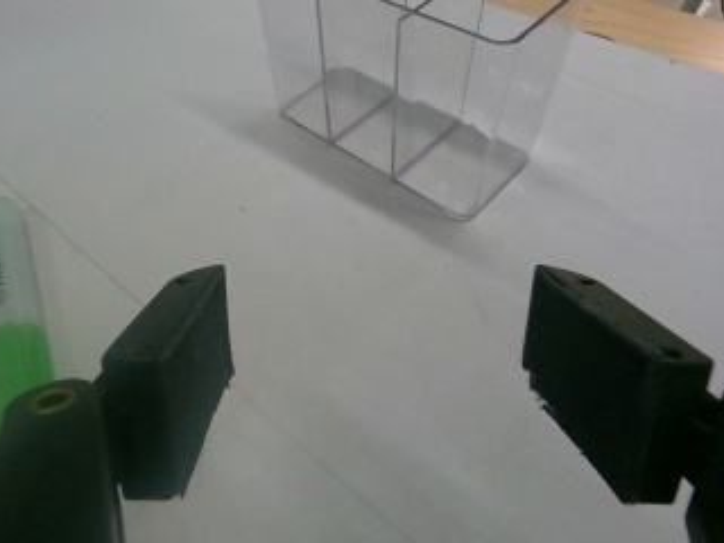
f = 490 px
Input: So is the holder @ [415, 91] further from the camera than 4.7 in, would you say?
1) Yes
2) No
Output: 1) Yes
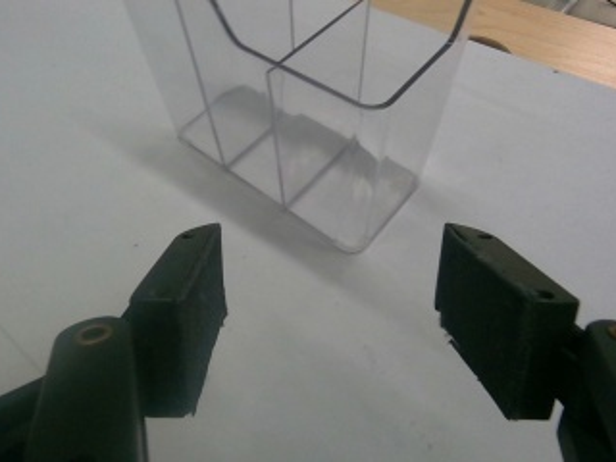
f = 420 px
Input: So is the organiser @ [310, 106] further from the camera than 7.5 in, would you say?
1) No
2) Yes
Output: 1) No
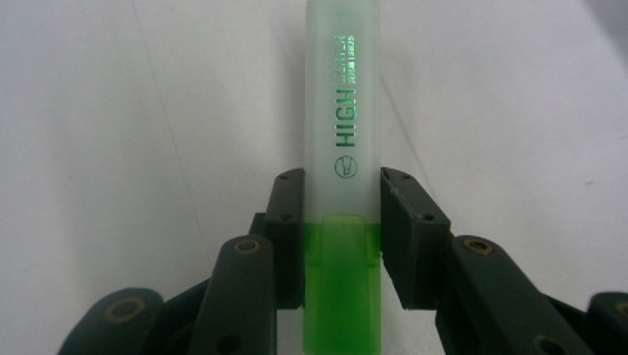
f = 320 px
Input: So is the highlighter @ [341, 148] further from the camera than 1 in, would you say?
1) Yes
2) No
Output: 1) Yes
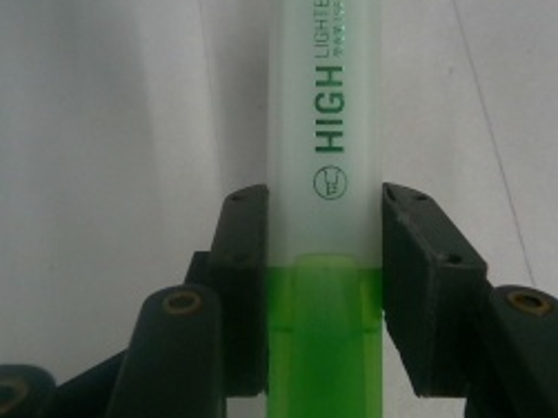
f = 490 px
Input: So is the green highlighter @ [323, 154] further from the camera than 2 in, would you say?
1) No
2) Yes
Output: 2) Yes
